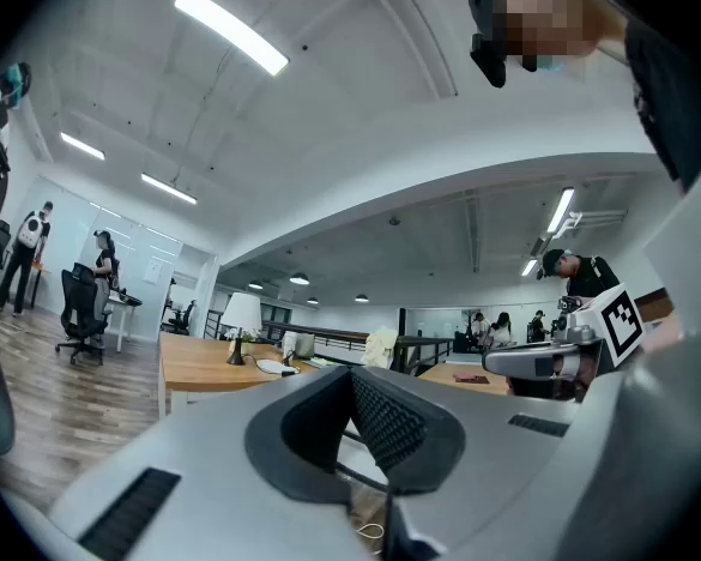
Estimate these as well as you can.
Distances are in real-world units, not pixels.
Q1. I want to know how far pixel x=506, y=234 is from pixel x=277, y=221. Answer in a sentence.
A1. The real-world distance between pixel x=506, y=234 and pixel x=277, y=221 is approximately 4.73 m.

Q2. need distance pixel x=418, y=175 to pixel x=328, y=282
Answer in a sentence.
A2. distance from pixel x=418, y=175 to pixel x=328, y=282 is roughly 5.34 m

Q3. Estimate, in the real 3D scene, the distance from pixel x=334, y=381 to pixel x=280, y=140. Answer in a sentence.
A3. The actual distance between pixel x=334, y=381 and pixel x=280, y=140 is close to 3.39 m.

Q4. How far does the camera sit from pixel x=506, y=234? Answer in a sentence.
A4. In this image, the depth of pixel x=506, y=234 is roughly 3.27 m.

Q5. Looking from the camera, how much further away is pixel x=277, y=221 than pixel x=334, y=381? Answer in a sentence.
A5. The additional distance from the camera to pixel x=277, y=221, beyond pixel x=334, y=381, is 2.58 m.

